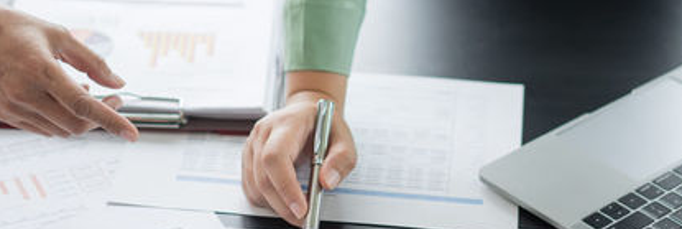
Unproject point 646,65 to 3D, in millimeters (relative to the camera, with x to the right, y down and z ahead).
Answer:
(359, -58, 1287)

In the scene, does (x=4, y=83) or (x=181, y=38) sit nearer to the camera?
(x=4, y=83)

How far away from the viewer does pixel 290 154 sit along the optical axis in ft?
3.45

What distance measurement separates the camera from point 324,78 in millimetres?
1163

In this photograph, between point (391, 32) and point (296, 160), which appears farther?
point (391, 32)

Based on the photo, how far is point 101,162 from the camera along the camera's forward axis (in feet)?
3.67

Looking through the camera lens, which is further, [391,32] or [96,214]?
[391,32]

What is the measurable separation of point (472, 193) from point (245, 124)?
0.26 m

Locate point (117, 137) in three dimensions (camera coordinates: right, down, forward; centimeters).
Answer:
(-24, 2, 116)

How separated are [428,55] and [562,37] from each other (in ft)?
0.56

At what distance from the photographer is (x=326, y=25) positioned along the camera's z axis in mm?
1166

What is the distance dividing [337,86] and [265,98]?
0.08 m

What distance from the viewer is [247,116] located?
1.17m

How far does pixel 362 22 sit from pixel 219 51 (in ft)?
0.56

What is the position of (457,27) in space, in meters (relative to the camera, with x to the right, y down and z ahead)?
(0.14, -0.11, 1.35)

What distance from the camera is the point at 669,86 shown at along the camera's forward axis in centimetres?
124

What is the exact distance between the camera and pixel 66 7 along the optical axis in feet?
4.35

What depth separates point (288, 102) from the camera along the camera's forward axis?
1163 mm

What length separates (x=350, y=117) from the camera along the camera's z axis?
3.94 ft

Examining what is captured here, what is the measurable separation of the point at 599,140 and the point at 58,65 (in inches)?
22.0

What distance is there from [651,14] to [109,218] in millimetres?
733
